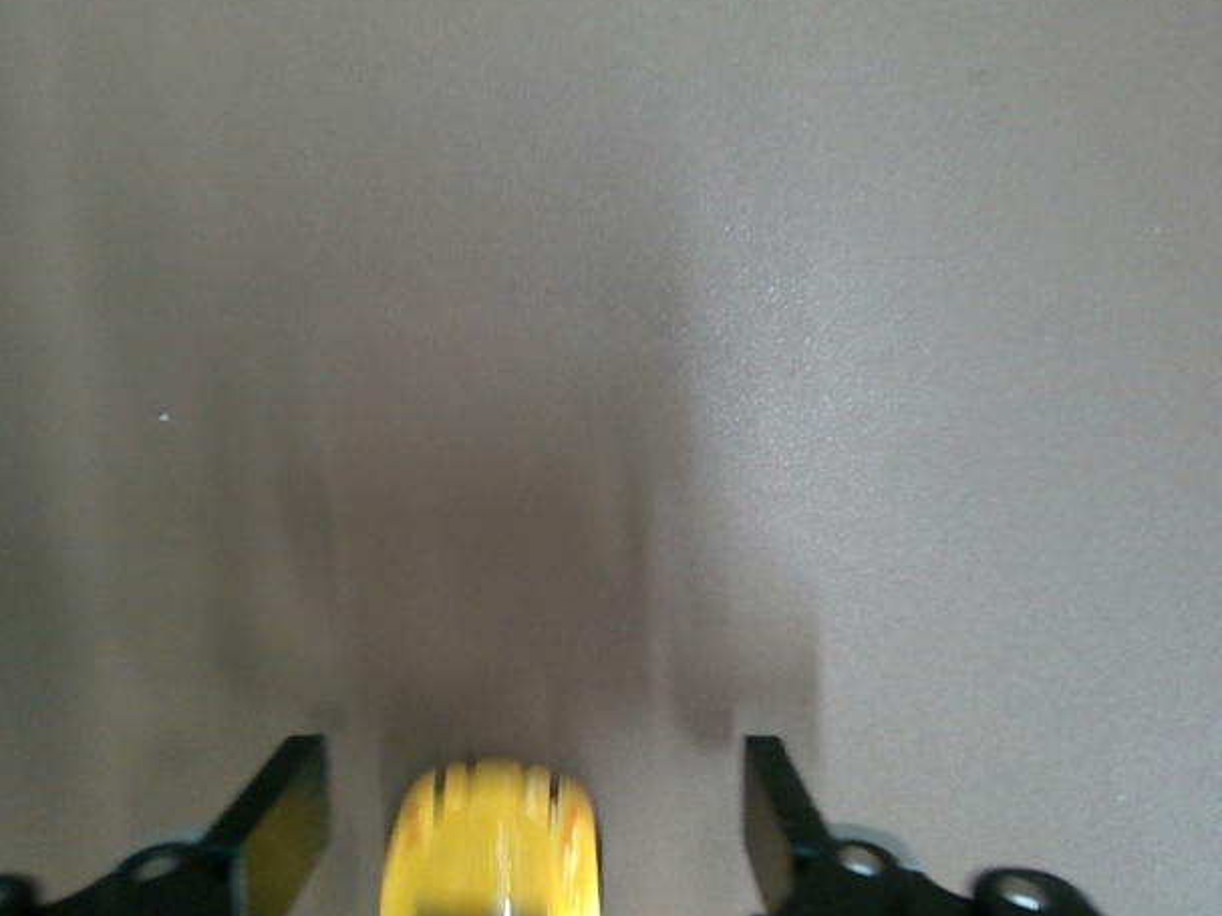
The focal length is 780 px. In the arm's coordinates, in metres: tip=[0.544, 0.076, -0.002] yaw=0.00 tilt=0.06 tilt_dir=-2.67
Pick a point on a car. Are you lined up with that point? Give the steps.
Car: pixel (494, 848)
Spot straight below the gripper: (538, 742)
Offset right in the picture ≈ -0.007 m
Offset up in the picture ≈ -0.012 m
Picture right, in the arm's axes = (cos(yaw), sin(yaw)) = (cos(0.00), sin(0.00)) = (1.000, 0.000)
Picture up, in the arm's axes = (-sin(yaw), cos(yaw)) = (0.000, 1.000)
Move = offset right * picture right + offset up * picture up = -0.007 * (1.000, 0.000) + (-0.012) * (0.000, 1.000) = (-0.007, -0.012) m
Target = tip + move = (0.544, 0.076) + (-0.007, -0.012) = (0.537, 0.064) m
Distance to move = sqrt((-0.007)^2 + (-0.012)^2) = 0.014 m
Lined up (within 0.02 m)? 0.014 < 0.02, so yes
